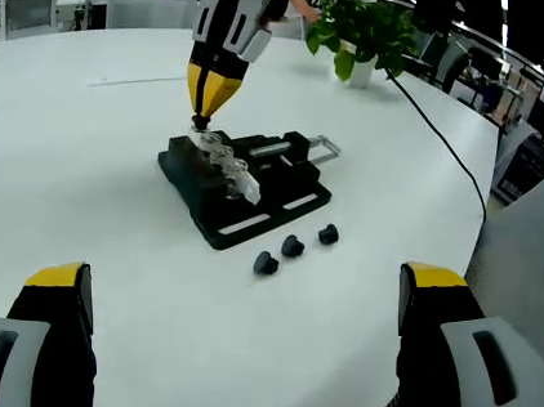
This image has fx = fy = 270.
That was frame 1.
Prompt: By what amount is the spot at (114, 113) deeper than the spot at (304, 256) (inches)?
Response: Approximately 3.4 inches.

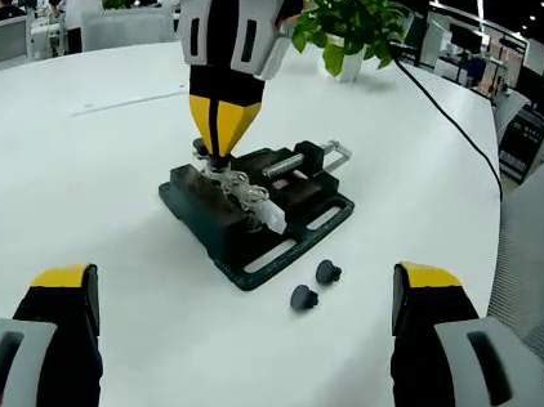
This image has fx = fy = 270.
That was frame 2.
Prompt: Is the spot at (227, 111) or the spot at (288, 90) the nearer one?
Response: The spot at (227, 111).

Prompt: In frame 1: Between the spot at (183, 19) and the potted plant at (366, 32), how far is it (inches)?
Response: Approximately 36.4 inches.

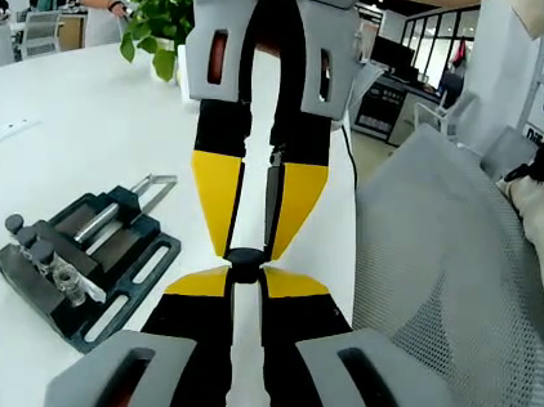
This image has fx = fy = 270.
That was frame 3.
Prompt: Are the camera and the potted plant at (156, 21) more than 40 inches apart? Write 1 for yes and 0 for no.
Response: 0

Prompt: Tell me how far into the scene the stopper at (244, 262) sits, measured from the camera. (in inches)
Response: Approximately 4.7 inches.

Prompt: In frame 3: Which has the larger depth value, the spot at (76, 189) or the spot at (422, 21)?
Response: The spot at (422, 21).

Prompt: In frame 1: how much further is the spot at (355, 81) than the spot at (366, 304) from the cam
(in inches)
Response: Approximately 20.0 inches.

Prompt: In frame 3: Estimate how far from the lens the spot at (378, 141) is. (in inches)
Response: Approximately 112.7 inches.

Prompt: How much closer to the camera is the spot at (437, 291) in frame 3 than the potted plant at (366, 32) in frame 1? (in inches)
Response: 15.3 inches.

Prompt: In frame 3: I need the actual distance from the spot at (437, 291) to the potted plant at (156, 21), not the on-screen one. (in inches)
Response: Approximately 30.3 inches.

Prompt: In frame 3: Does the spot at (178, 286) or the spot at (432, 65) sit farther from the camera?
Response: The spot at (432, 65).

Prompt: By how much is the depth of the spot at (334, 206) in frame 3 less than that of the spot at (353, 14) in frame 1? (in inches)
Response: 8.0 inches.

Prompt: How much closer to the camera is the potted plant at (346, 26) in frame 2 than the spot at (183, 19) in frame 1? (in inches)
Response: 17.9 inches.

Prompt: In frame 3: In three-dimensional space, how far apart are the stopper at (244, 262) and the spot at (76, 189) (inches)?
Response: Approximately 10.9 inches.

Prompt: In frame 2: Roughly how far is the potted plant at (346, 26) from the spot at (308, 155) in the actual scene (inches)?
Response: Approximately 21.4 inches.

